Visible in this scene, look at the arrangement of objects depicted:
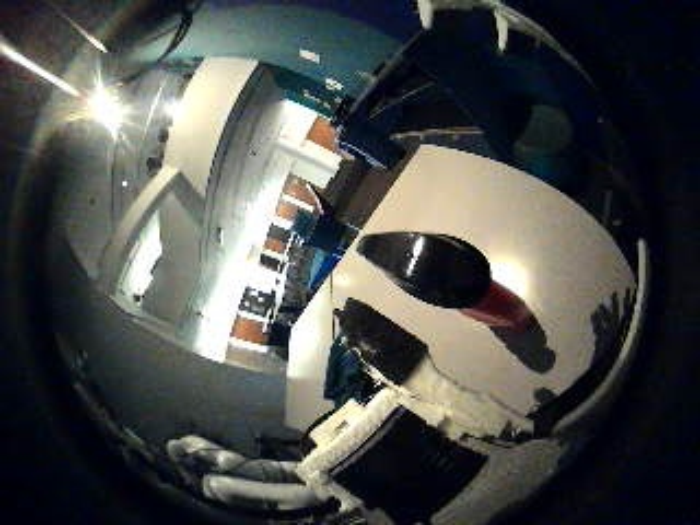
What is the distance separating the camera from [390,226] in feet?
2.05

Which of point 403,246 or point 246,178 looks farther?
point 246,178

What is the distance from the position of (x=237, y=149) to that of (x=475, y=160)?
175.08 inches

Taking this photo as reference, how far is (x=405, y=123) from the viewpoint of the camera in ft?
5.03

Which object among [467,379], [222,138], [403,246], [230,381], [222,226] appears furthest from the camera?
[222,226]

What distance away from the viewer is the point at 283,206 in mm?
6026

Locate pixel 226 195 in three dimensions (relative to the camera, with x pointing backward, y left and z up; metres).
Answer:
(-3.420, 3.053, 1.592)

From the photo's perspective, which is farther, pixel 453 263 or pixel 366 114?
pixel 366 114

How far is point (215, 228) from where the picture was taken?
3.52m

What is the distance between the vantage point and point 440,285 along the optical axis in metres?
0.07

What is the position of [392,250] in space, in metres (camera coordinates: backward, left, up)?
(-0.092, -0.026, 0.005)

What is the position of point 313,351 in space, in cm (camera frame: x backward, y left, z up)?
(-83.1, 18.6, -50.9)

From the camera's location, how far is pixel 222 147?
2355 mm

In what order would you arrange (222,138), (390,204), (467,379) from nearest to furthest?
(467,379) < (390,204) < (222,138)

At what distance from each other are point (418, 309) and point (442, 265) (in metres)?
0.36

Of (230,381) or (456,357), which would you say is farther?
(230,381)

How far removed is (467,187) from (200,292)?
5577 millimetres

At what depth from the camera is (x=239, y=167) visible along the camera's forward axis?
11.041 feet

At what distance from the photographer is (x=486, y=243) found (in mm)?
274

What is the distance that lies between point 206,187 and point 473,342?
4190 millimetres

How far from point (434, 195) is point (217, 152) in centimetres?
387.1

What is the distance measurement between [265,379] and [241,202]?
4.71 meters

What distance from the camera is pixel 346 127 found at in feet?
6.55
